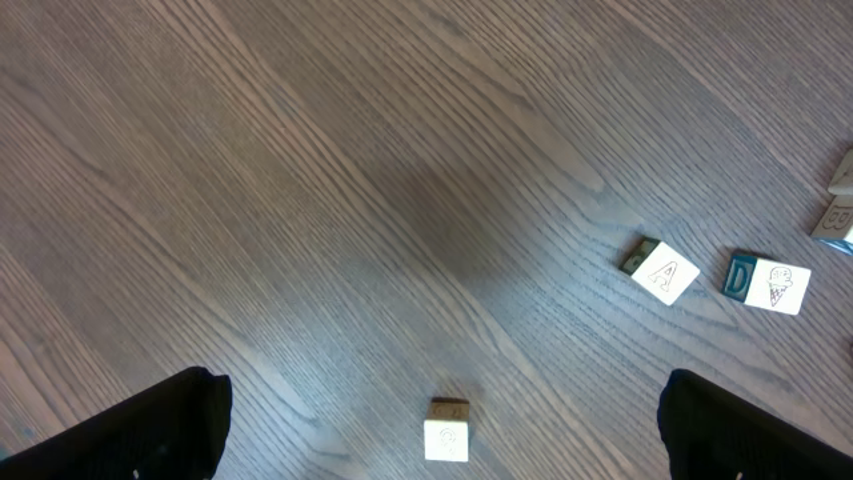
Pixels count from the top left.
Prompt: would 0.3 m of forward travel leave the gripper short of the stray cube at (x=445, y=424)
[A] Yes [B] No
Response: B

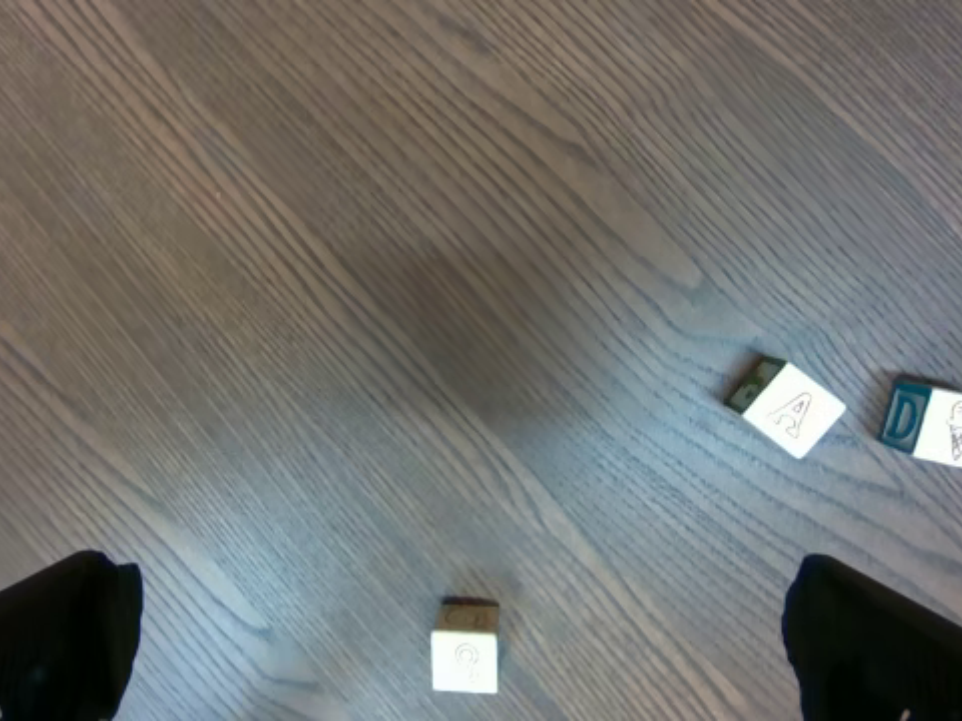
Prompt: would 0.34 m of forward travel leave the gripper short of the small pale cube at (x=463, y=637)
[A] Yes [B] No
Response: B

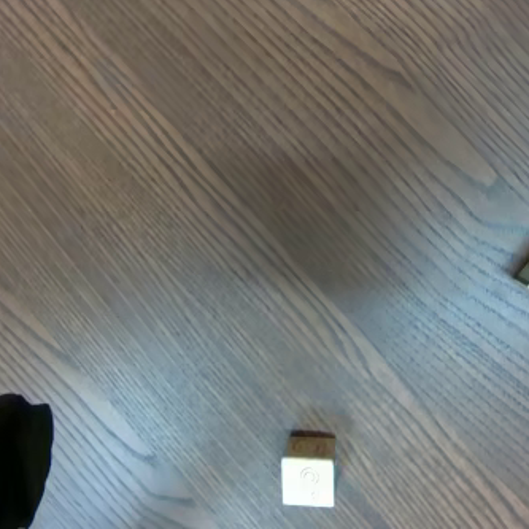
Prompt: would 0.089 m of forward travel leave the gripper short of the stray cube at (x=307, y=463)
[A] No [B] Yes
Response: B

